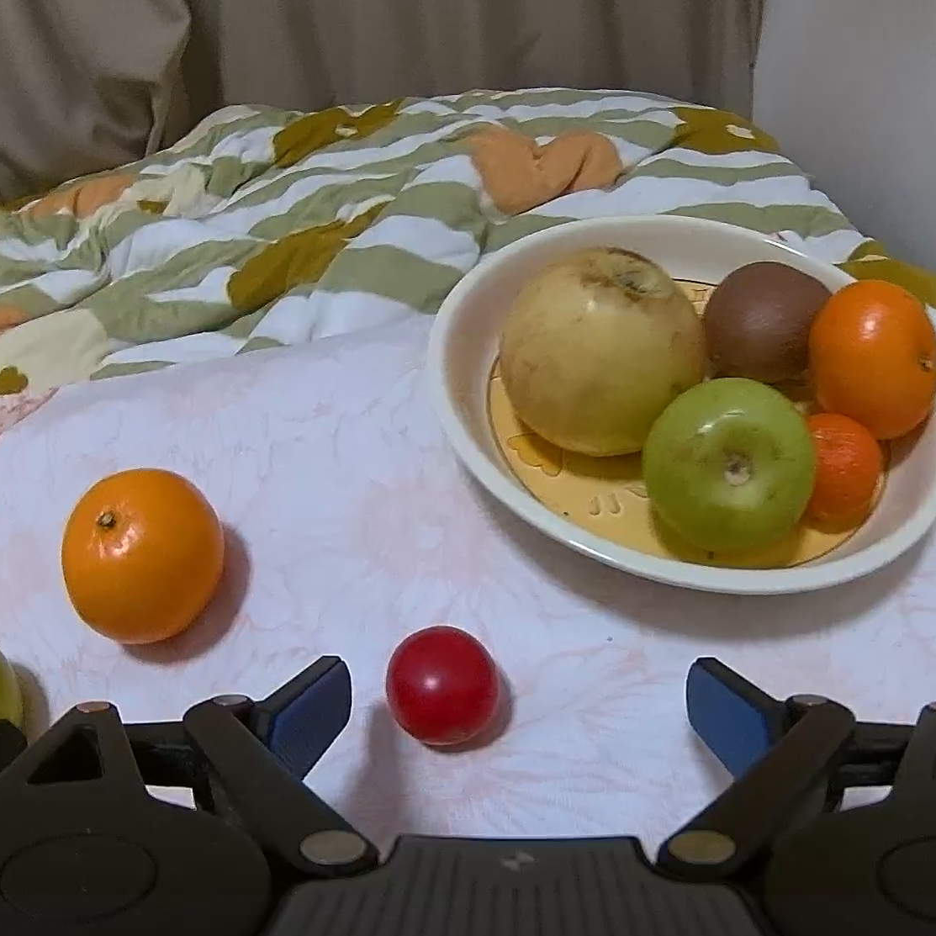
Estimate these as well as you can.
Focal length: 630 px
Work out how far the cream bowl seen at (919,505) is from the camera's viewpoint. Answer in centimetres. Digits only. 17
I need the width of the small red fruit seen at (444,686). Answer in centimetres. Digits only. 3
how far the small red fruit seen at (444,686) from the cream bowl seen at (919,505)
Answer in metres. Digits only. 0.16
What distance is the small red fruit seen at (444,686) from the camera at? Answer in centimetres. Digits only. 16
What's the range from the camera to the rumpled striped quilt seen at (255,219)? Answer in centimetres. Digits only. 72
